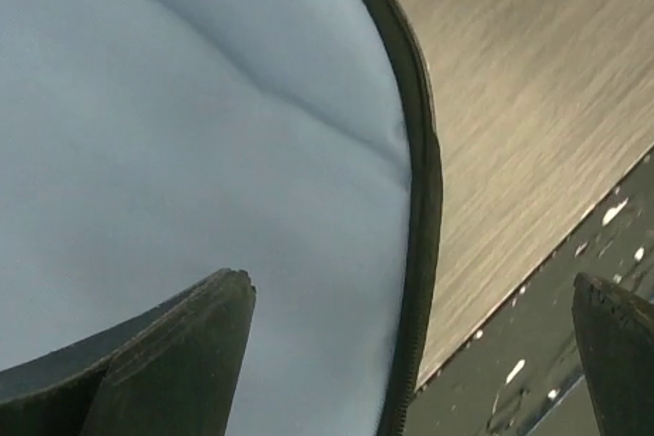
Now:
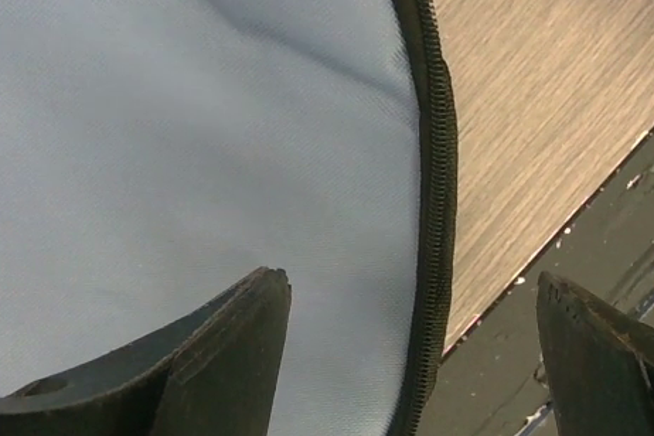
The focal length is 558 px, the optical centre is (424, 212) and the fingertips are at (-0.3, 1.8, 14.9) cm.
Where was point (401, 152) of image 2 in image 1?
[394, 207]
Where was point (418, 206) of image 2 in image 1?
[406, 251]
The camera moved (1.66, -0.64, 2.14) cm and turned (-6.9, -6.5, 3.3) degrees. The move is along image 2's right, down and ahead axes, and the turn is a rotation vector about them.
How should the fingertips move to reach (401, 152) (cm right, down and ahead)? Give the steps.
In image 1: (394, 207)
Lens distortion: small
Without the rotation = (394, 207) rotated by (6.9, 6.5, -3.3) degrees = (455, 139)
Disparity in x = 455 - 401 = 54 px
Pixels from centre = 455 - 424 = 31 px
Depth = (focal length * move right - pixels from centre * move ahead) / disparity = (558 * 1.66 - 31 * 2.14) / 54 = (926.28 - 66.34) / 54 = 859.94 / 54 = 15.9 cm
Right of the camera = (x - centre x) * depth / focal length = (401 - 424) * 15.9 / 558 = -0.7 cm
Down from the camera = (y - centre y) * depth / focal length = (152 - 212) * 15.9 / 558 = -1.7 cm
From the fingertips = (right, down, depth) - fingertips = (-0.7, -1.7, 15.9) - (-0.3, 1.8, 14.9) = (-0.4, -3.5, 1.0) cm
Between the fingers? no
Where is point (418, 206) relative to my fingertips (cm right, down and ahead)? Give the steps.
In image 1: (406, 251)
Lens distortion: small
Without the rotation = (406, 251) rotated by (6.9, 6.5, -3.3) degrees = (470, 183)
Disparity in x = 470 - 418 = 52 px
Pixels from centre = 470 - 424 = 46 px
Depth = (focal length * move right - pixels from centre * move ahead) / disparity = (558 * 1.66 - 46 * 2.14) / 52 = (926.28 - 98.44) / 52 = 827.84 / 52 = 15.9 cm
Right of the camera = (x - centre x) * depth / focal length = (418 - 424) * 15.9 / 558 = -0.2 cm
Down from the camera = (y - centre y) * depth / focal length = (206 - 212) * 15.9 / 558 = -0.2 cm
From the fingertips = (right, down, depth) - fingertips = (-0.2, -0.2, 15.9) - (-0.3, 1.8, 14.9) = (0.1, -2.0, 1.0) cm
Between the fingers? no
